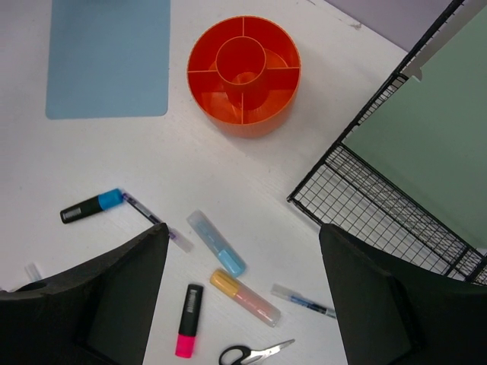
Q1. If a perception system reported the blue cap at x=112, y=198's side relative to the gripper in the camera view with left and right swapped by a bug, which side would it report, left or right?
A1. right

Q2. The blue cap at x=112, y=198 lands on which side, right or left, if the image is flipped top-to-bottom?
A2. left

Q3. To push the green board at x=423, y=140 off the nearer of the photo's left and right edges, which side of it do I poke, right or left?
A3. left

